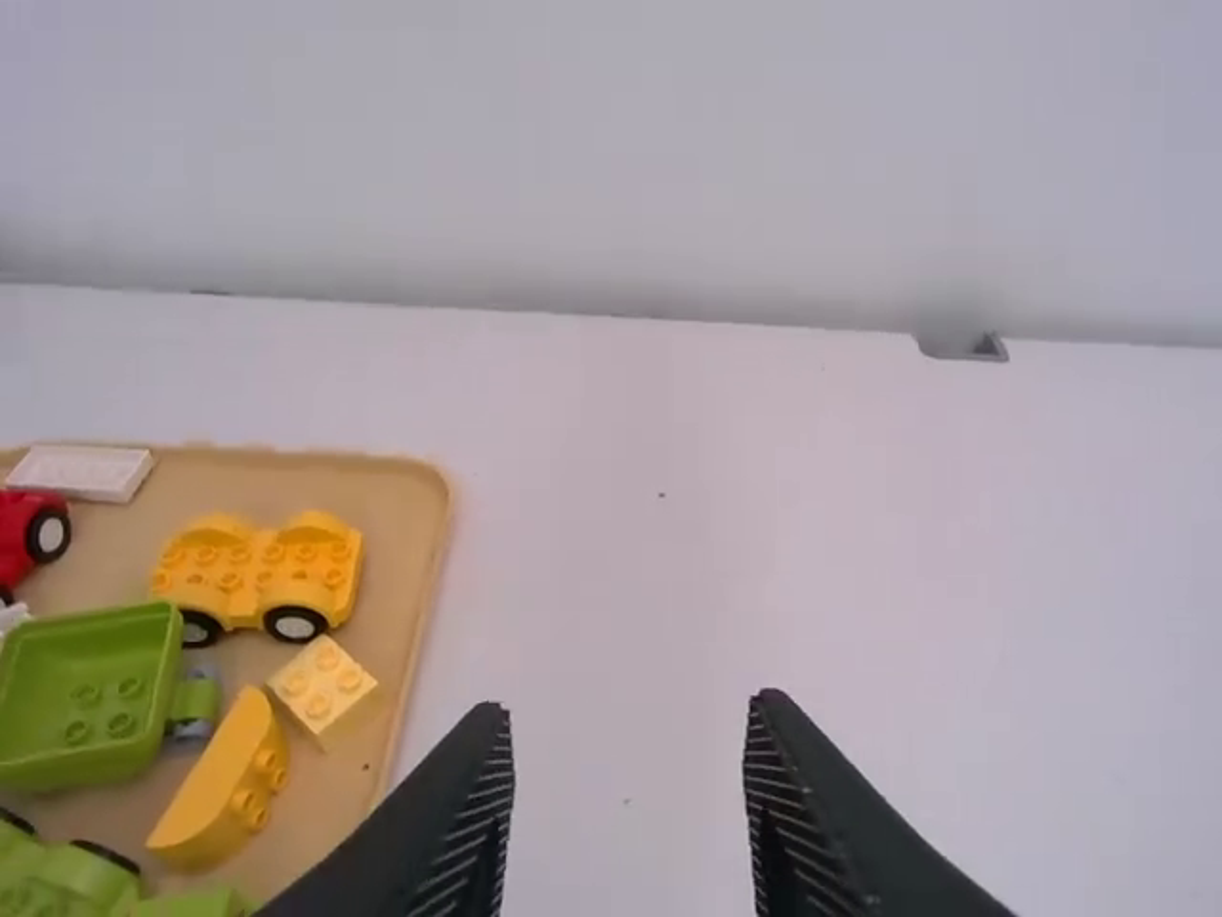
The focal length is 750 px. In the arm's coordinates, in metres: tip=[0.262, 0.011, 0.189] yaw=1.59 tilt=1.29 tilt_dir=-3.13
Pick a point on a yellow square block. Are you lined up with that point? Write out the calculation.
Yellow square block: at (321, 684)
Going straight down, the gripper lands: below the image
Gap right in the image ≈ -0.124 m
Gap up in the image ≈ 0.125 m
Image right, in the arm's axes = (cos(yaw), sin(yaw)) = (cos(1.59), sin(1.59)) = (-0.019, 1.000)
Image up, in the arm's axes = (-sin(yaw), cos(yaw)) = (-1.000, -0.019)
Move = gap right × image right + gap up × image up = -0.124 × (-0.019, 1.000) + 0.125 × (-1.000, -0.019) = (-0.123, -0.126) m
Target = tip + move = (0.262, 0.011) + (-0.123, -0.126) = (0.139, -0.115) m
Length of the move = √((-0.123)² + (-0.126)²) = 0.176 m
Lined up (within 0.02 m)? 0.176 ≥ 0.02, so no
